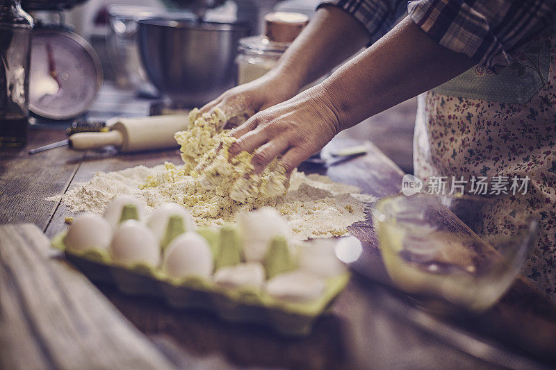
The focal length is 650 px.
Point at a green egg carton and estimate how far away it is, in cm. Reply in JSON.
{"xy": [206, 292], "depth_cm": 62.6}
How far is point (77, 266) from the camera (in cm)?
66.9
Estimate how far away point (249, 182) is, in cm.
83.2
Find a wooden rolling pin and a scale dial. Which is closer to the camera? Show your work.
Wooden rolling pin: pixel (133, 134), depth: about 107.8 cm
Scale dial: pixel (62, 74), depth: about 119.9 cm
Compare the depths: 107.8 < 119.9
Closer to the camera: wooden rolling pin
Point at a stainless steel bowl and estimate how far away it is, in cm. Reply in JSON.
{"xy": [189, 57], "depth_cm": 129.6}
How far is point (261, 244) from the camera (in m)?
0.652
